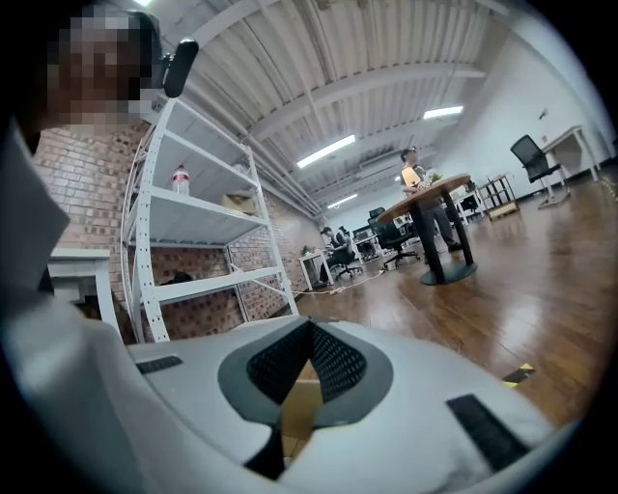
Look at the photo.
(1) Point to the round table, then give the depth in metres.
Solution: column 436, row 186, 0.76 metres
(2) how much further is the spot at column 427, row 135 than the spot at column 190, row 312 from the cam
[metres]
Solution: 2.02 metres
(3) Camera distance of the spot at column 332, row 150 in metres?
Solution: 2.39 metres
